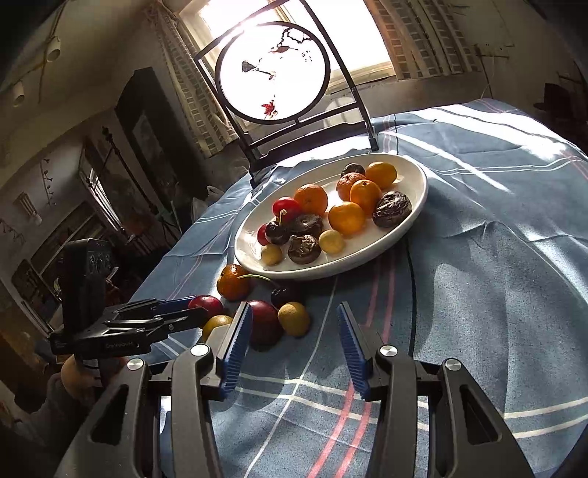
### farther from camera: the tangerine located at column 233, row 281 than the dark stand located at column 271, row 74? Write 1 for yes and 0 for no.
0

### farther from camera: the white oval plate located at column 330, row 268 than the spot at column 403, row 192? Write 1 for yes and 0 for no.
0

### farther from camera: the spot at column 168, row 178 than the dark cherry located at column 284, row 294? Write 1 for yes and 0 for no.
1

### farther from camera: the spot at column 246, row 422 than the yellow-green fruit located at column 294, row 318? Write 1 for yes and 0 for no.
0

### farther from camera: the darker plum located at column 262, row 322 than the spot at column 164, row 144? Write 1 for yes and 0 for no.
0

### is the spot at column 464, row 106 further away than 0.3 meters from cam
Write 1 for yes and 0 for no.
1

